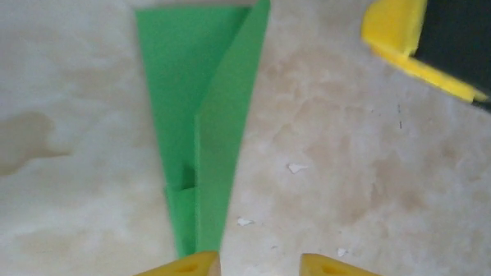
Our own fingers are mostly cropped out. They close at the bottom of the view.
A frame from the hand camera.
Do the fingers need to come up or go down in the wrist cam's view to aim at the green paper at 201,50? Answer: Up.
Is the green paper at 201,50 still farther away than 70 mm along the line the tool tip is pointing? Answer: Yes.
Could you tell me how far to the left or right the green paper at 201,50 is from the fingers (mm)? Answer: 36 mm to the left.
